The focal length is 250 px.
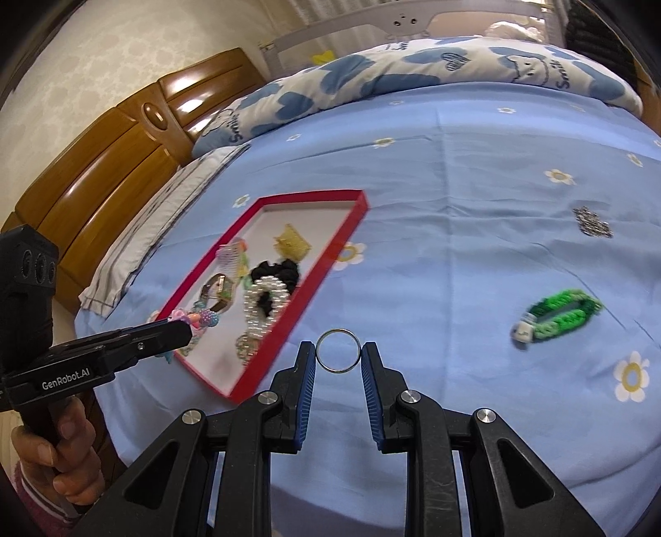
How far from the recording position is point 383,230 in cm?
28.9

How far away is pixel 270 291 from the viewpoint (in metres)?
0.24

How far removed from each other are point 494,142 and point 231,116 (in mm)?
988

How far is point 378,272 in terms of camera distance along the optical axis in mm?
251

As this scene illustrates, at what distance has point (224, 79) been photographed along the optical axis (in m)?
1.05

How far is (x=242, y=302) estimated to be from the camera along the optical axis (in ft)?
0.96

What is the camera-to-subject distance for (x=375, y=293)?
235 millimetres

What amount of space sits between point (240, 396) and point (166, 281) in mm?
353

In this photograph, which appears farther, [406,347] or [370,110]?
[370,110]

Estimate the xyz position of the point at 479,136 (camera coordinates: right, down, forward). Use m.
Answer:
(0.262, -0.269, 0.352)

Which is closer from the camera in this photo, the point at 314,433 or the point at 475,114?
the point at 314,433

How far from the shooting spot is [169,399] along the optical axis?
22.7 cm

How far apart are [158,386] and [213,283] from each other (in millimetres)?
163

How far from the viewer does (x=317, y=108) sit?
76.3 cm

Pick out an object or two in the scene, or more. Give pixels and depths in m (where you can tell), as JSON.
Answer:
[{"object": "patterned duvet", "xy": [413, 70]}, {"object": "wooden headboard", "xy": [103, 165]}, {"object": "thin silver ring", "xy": [338, 356]}, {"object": "tray", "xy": [298, 310], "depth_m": 0.240}, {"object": "green woven bracelet", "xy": [555, 316]}]

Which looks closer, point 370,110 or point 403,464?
point 403,464

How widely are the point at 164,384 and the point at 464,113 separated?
0.74 m

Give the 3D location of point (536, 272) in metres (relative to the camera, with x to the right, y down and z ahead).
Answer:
(0.184, -0.010, 0.180)
